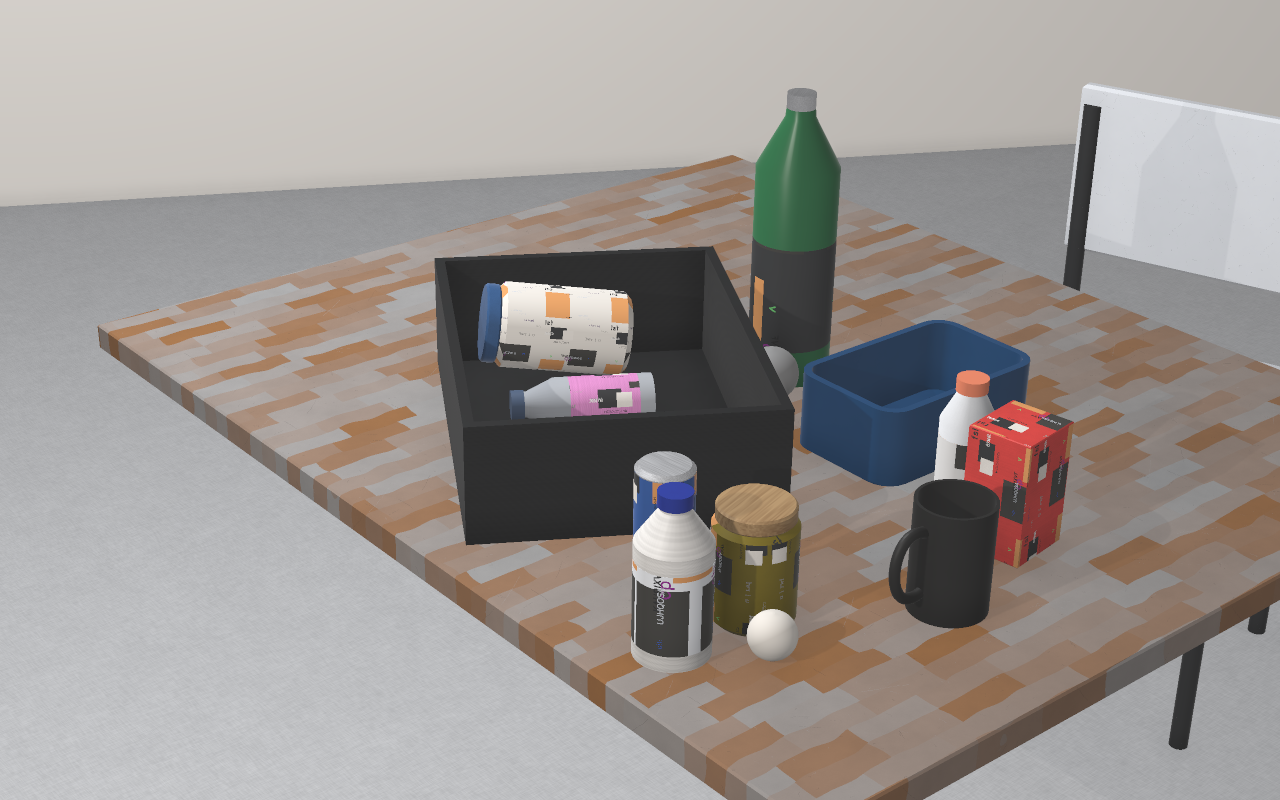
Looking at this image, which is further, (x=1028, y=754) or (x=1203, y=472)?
(x=1028, y=754)

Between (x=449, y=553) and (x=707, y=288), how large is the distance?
1.633ft

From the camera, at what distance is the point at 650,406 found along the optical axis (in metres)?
2.025

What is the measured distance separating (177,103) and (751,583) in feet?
11.746

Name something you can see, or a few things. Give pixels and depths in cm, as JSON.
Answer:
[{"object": "bin", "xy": [895, 384], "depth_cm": 210.1}]

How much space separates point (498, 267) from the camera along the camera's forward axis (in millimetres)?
2142

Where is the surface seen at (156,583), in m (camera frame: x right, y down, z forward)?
(-0.808, 0.307, 3.375)

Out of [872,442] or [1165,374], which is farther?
[1165,374]

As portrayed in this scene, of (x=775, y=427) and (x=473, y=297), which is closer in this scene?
(x=775, y=427)

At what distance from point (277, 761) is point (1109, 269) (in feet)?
8.289

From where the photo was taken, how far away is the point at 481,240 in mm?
2510

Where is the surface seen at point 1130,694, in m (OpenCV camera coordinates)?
(0.759, 0.456, 3.126)

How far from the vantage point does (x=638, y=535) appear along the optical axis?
163.3 cm

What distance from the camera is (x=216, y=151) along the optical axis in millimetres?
4998

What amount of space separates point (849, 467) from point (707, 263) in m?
0.314

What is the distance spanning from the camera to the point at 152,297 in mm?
4455

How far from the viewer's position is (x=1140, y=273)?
4.672 metres

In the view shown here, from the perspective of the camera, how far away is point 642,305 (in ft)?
7.177
